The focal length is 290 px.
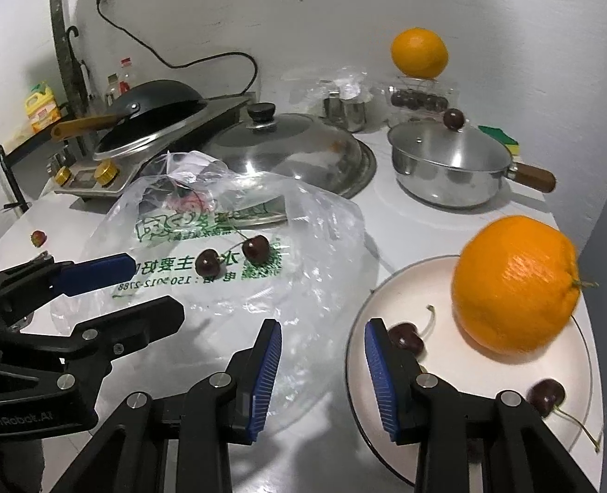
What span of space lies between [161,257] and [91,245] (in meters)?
0.095

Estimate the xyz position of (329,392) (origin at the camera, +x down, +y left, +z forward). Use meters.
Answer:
(0.100, -0.016, 0.178)

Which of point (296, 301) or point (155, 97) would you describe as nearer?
point (296, 301)

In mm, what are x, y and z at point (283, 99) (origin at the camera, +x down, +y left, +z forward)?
(-360, 53, 634)

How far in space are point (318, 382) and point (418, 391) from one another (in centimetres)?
12.5

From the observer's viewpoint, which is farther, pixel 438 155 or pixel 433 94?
pixel 433 94

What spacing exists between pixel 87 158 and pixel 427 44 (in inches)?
26.39

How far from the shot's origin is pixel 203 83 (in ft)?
2.195

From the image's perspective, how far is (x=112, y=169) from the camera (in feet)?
1.127

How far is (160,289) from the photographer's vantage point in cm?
27.1

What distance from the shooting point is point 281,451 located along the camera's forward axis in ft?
0.490

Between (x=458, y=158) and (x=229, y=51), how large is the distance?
1.992ft

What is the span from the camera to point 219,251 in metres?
0.305

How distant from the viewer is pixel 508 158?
0.270 meters

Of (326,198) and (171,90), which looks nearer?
(326,198)

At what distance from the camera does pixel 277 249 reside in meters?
0.293

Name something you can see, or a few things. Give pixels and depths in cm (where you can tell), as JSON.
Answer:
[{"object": "small strawberry", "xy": [39, 239]}, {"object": "white plate", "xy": [438, 282], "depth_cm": 21.2}, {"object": "black pan", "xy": [155, 106], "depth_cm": 50.2}, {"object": "large orange", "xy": [515, 284], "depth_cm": 12.1}, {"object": "steel pot", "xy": [452, 171], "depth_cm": 26.9}, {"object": "domed glass lid", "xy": [290, 152]}]

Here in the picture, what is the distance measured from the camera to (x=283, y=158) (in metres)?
0.351
